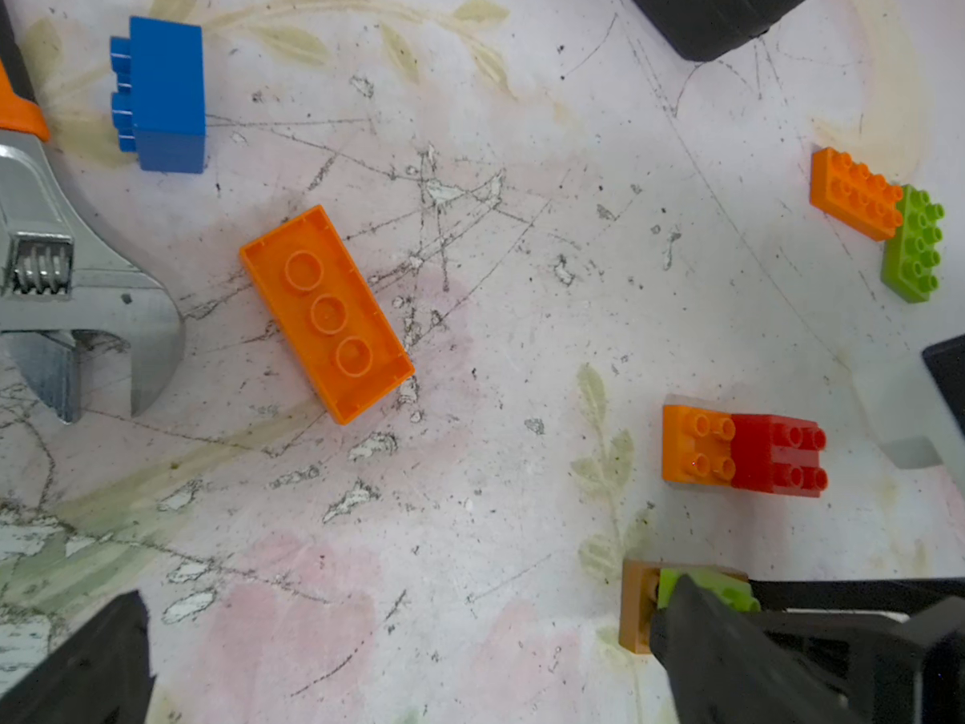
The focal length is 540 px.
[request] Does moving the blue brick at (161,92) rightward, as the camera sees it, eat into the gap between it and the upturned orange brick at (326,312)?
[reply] yes
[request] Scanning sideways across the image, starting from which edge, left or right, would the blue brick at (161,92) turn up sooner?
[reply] left
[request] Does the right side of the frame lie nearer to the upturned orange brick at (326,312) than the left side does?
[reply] no
